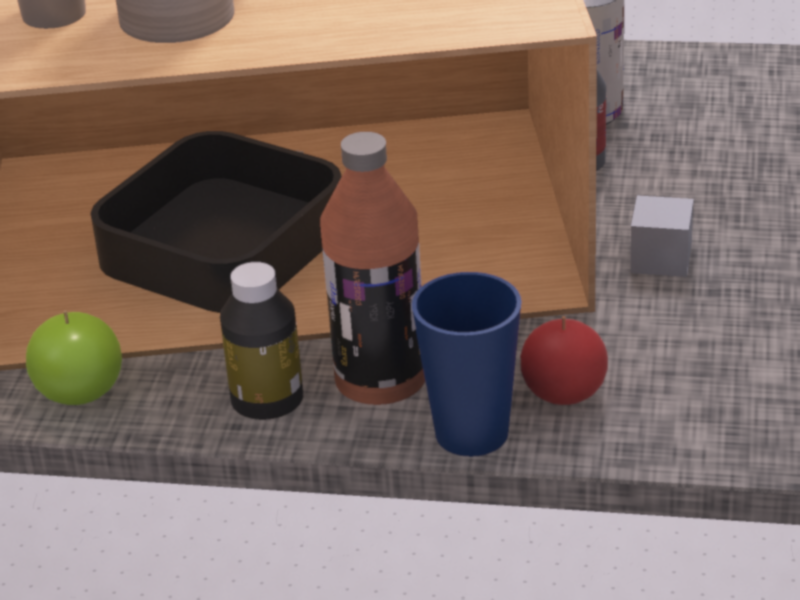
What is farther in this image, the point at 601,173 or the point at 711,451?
the point at 601,173

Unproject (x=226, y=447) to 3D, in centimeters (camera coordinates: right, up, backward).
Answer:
(-12.0, -10.2, -136.7)

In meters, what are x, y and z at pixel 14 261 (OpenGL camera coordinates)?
(-0.305, 0.030, -1.563)

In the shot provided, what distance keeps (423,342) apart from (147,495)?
1.239 m

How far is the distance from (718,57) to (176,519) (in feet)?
3.241

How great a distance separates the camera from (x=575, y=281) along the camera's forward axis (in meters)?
1.499

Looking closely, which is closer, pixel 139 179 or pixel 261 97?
pixel 139 179

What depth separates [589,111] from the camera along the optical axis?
54.14 inches

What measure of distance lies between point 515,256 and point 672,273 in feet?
0.399

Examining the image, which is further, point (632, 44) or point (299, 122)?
point (632, 44)

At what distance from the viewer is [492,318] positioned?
1339 mm

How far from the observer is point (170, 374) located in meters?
1.439

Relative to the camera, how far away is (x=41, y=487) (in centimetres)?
249.6

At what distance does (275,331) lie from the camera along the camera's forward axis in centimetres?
135.1

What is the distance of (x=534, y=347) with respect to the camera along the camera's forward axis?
1362 millimetres

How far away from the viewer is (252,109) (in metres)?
1.691

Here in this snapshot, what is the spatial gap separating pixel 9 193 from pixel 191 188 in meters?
0.154
